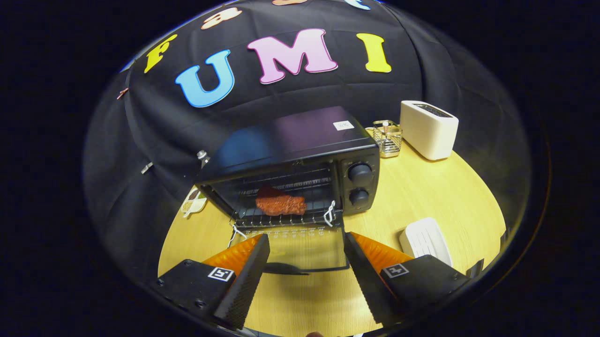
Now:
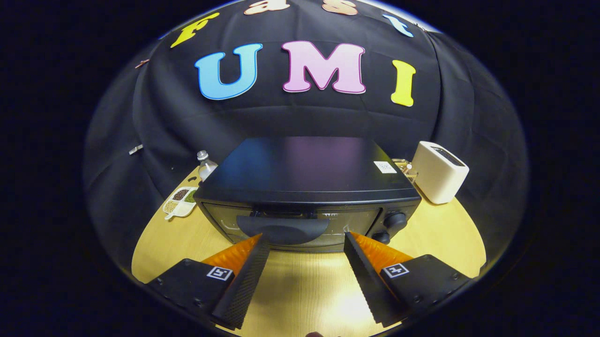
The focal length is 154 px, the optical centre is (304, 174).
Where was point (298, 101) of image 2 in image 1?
[278, 90]
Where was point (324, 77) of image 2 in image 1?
[295, 63]
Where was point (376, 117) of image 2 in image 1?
[359, 88]
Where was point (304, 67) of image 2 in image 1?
[274, 59]
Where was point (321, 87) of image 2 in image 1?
[295, 72]
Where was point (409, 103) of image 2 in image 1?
[387, 69]
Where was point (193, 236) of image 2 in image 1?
[207, 225]
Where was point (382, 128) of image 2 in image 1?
[368, 97]
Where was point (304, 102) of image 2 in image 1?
[284, 89]
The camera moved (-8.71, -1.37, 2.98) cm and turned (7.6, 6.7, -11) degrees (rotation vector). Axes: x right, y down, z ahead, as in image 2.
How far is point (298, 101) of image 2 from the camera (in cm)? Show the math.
In image 1: (278, 90)
Lens distortion: too large to triangulate
Estimated depth ≈ 60.3 cm
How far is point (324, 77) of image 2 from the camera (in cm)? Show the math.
In image 1: (295, 63)
Lens distortion: too large to triangulate
Estimated depth ≈ 53.5 cm
